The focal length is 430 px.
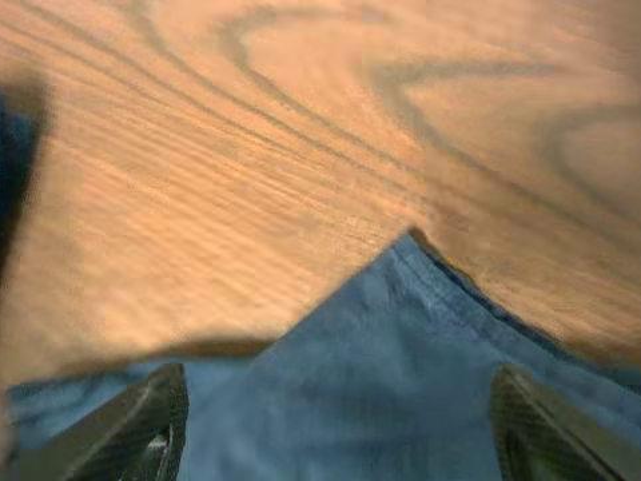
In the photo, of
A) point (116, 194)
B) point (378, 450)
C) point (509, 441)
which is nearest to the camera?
point (509, 441)

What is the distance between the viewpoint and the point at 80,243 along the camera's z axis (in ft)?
0.919

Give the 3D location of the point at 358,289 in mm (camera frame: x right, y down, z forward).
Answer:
(20, 26, 228)

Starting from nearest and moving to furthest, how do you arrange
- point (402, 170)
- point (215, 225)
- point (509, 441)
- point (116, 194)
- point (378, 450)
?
point (509, 441)
point (378, 450)
point (402, 170)
point (215, 225)
point (116, 194)

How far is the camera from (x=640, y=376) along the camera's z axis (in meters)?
0.187

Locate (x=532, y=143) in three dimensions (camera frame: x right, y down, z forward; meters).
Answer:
(0.109, -0.050, 0.218)

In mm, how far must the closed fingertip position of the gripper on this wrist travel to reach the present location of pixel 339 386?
132

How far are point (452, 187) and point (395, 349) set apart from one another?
0.291 feet

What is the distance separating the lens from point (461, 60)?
0.237 meters

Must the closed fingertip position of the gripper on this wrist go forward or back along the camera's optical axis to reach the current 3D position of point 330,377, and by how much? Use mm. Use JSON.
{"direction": "forward", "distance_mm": 128}

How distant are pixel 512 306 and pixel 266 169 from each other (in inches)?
6.03

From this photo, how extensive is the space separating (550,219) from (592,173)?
31 millimetres

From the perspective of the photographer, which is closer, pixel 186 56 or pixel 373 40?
pixel 373 40

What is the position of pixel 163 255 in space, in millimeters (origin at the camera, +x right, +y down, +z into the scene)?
(-93, 9, 262)

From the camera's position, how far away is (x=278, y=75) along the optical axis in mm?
266

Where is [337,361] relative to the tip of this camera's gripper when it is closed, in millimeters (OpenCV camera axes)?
(5, 28, 129)

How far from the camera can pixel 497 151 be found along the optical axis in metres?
0.222

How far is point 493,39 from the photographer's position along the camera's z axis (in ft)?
0.768

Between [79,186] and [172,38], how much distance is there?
11.7 cm

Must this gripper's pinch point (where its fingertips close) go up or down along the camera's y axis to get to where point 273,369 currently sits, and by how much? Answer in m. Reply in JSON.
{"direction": "down", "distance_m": 0.034}

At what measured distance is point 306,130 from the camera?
0.254 meters

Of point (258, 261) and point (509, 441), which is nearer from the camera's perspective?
point (509, 441)

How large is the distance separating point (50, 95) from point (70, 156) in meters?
0.054

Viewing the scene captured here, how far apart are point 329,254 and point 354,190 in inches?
1.50

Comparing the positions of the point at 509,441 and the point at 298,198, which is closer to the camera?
the point at 509,441

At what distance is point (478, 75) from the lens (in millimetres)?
232

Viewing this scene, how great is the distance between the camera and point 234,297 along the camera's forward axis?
246mm
